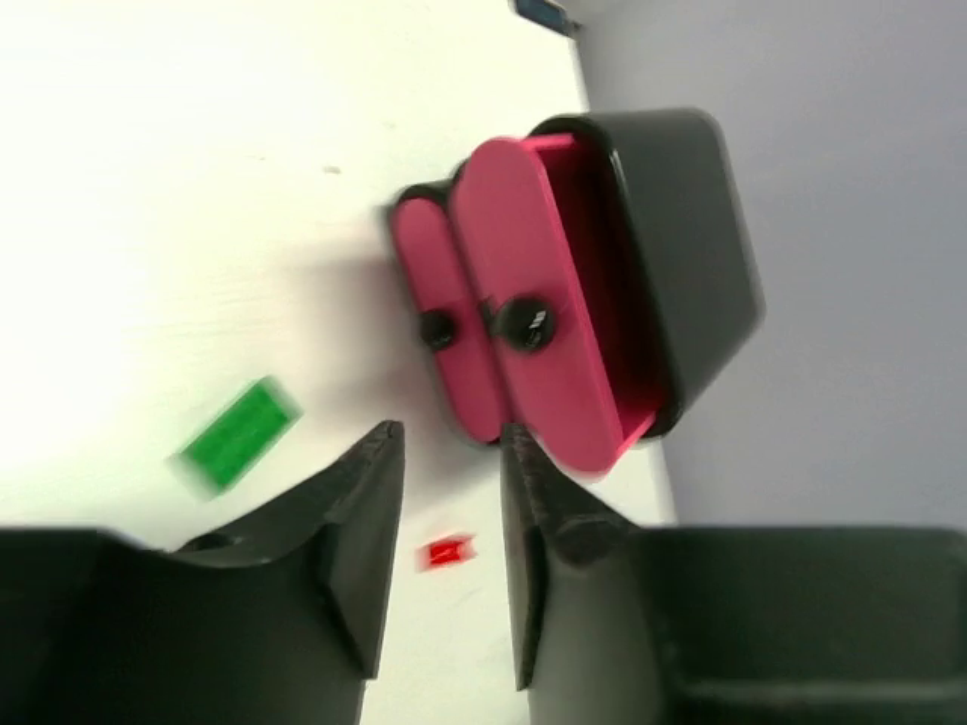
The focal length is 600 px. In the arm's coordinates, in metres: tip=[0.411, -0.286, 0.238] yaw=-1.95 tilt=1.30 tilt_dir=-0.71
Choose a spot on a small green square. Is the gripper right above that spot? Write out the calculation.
Small green square: pixel (227, 449)
Spot straight below the gripper: (128, 476)
Error right in the picture: about 0.045 m
Error up in the picture: about 0.018 m
Picture right, in the arm's axes = (cos(yaw), sin(yaw)) = (cos(-1.95), sin(-1.95)) = (-0.370, -0.929)
Picture up, in the arm's axes = (-sin(yaw), cos(yaw)) = (0.929, -0.370)
Move = error right * picture right + error up * picture up = 0.045 * (-0.370, -0.929) + 0.018 * (0.929, -0.370) = (0.000, -0.048) m
Target = tip + move = (0.411, -0.286) + (0.000, -0.048) = (0.411, -0.334) m
Length of the move = sqrt(0.000^2 + (-0.048)^2) = 0.048 m
Lined up (within 0.02 m)? 0.048 >= 0.02, so no
